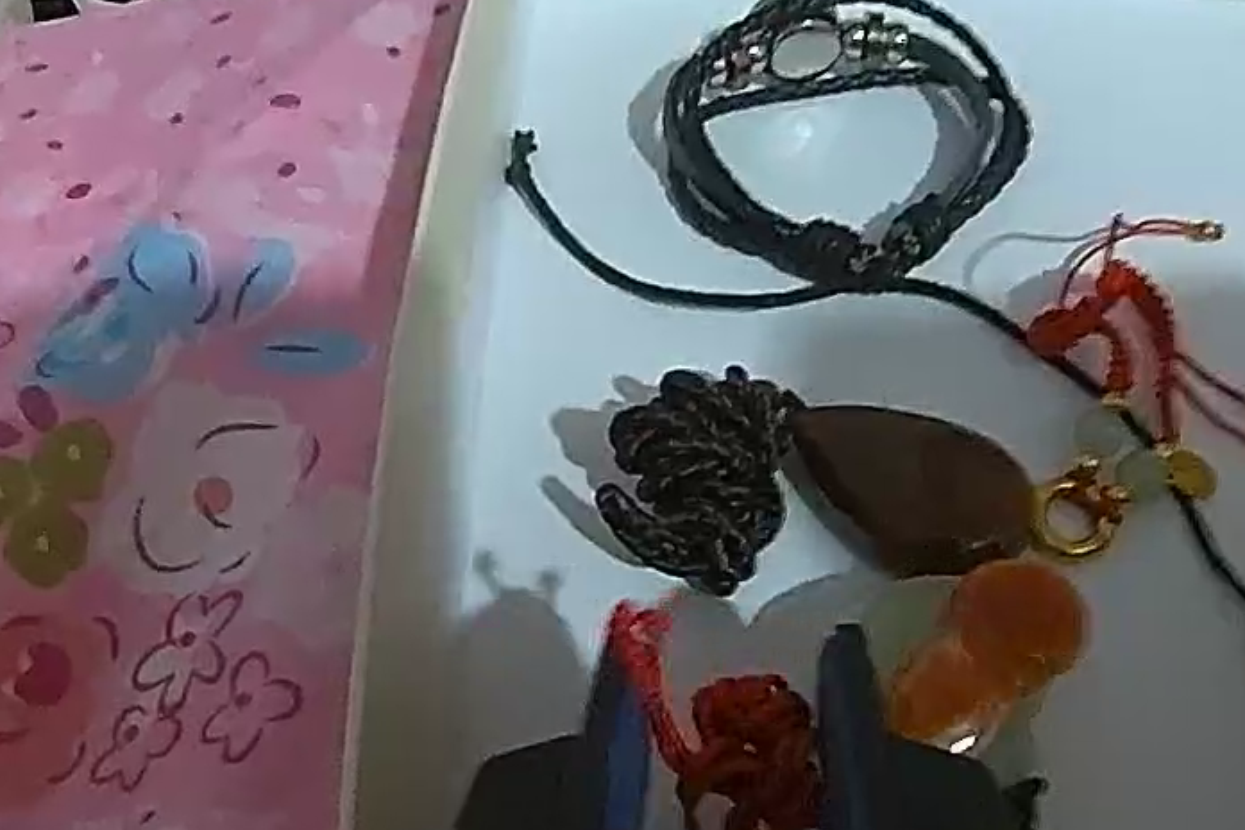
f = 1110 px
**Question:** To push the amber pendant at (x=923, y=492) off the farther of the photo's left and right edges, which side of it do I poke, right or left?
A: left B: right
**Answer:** B

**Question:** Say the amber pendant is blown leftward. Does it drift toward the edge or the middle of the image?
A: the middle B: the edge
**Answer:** A

